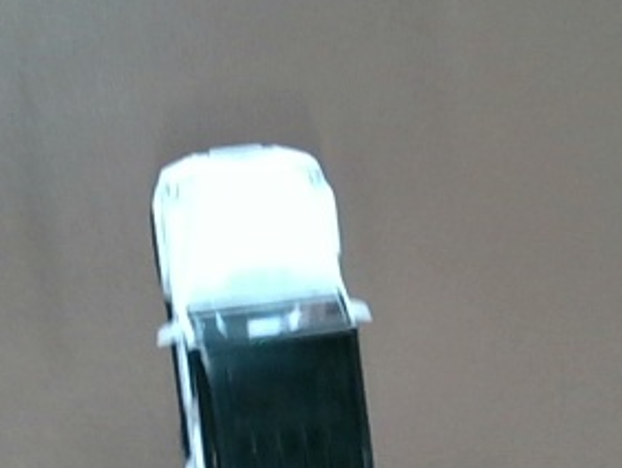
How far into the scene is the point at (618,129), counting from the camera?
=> The point at (618,129) has a depth from the camera of 28.9 cm.
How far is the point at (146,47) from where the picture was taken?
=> Along the camera's viewing axis, the point at (146,47) is 25.8 cm out.
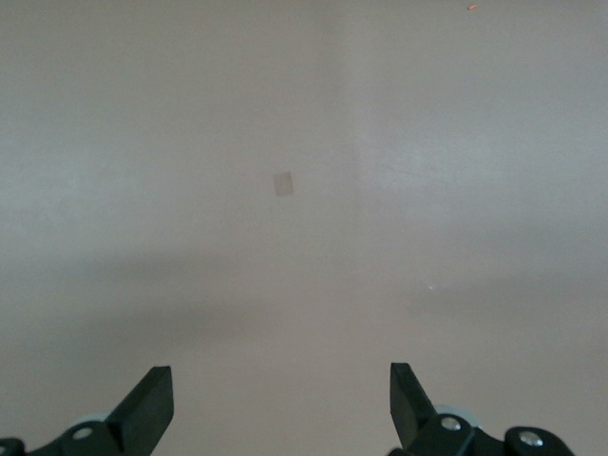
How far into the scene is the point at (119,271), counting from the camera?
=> The point at (119,271) has a depth from the camera of 47.6 cm.
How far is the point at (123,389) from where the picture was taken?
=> Along the camera's viewing axis, the point at (123,389) is 49.0 cm out.
